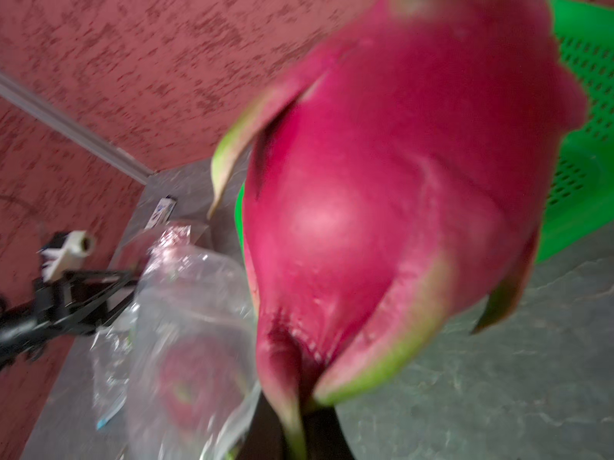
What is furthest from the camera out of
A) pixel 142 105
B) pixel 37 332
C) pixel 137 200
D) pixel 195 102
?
pixel 137 200

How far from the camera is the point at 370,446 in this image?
25.4 centimetres

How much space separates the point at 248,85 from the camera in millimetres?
453

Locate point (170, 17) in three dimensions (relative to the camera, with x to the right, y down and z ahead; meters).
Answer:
(-0.203, -0.294, 0.369)

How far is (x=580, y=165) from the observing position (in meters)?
0.256

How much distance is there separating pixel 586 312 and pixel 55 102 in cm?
98.6

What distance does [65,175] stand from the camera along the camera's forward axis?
0.649 metres

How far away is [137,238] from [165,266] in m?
0.147

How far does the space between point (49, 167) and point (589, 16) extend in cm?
97.0

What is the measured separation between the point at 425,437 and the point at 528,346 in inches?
4.58

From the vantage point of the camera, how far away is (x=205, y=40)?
15.44 inches

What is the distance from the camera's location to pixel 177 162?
0.735 meters

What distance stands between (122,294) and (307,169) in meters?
0.442

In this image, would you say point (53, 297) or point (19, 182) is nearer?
point (53, 297)

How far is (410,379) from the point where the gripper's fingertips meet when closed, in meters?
0.213

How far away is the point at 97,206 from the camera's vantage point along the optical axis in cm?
71.1

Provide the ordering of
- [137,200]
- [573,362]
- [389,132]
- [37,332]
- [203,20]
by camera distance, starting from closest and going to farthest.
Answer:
[389,132] → [573,362] → [37,332] → [203,20] → [137,200]

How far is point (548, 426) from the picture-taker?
208mm

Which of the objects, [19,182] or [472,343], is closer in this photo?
[472,343]

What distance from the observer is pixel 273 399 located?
0.212ft

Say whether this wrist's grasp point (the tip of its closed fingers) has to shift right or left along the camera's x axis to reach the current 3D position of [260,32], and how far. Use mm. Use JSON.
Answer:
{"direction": "left", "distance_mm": 65}

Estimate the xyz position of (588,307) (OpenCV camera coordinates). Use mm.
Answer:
(232, 60, 223)

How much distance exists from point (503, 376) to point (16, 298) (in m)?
0.906

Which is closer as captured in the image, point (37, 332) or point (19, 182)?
point (37, 332)

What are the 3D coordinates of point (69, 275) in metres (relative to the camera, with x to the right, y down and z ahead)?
(-0.320, 0.056, 0.336)

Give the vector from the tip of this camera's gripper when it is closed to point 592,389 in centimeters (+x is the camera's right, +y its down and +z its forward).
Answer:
(21.8, 6.3, 10.9)

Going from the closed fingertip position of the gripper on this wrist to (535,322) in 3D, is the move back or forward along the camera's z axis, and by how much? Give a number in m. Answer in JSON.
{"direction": "forward", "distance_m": 0.138}
